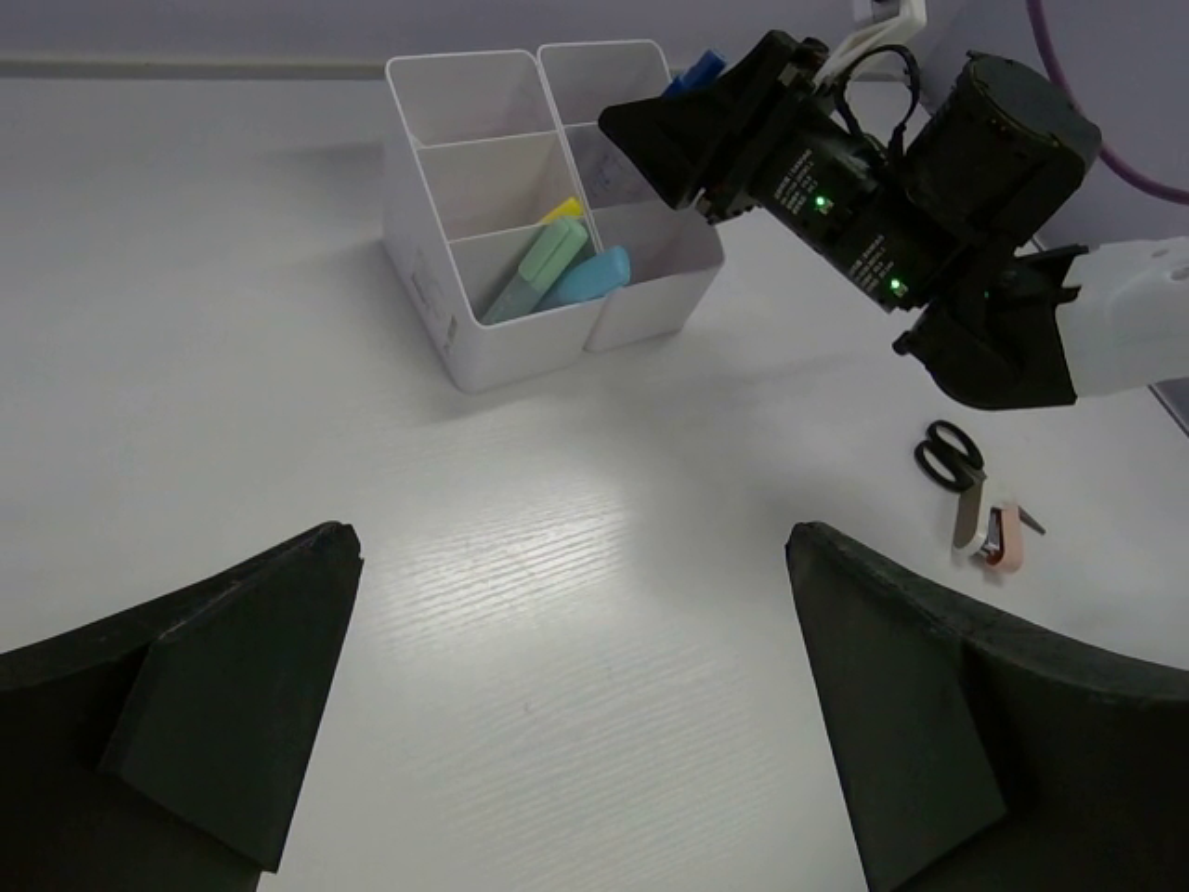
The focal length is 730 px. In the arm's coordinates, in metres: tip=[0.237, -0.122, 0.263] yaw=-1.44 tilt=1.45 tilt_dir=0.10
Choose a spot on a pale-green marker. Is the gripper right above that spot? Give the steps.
Pale-green marker: pixel (535, 270)
Where the gripper would land: (448, 751)
Gap right in the image ≈ 0.015 m
Gap up in the image ≈ 0.255 m
Image right, in the arm's axes = (cos(yaw), sin(yaw)) = (cos(-1.44), sin(-1.44)) = (0.130, -0.991)
Image up, in the arm's axes = (-sin(yaw), cos(yaw)) = (0.991, 0.130)
Move = gap right × image right + gap up × image up = 0.015 × (0.130, -0.991) + 0.255 × (0.991, 0.130) = (0.255, 0.018) m
Goal = tip + move = (0.237, -0.122) + (0.255, 0.018) = (0.492, -0.104) m
Distance to move = √(0.255² + 0.018²) = 0.256 m
Lined up (within 0.02 m)? 0.256 ≥ 0.02, so no
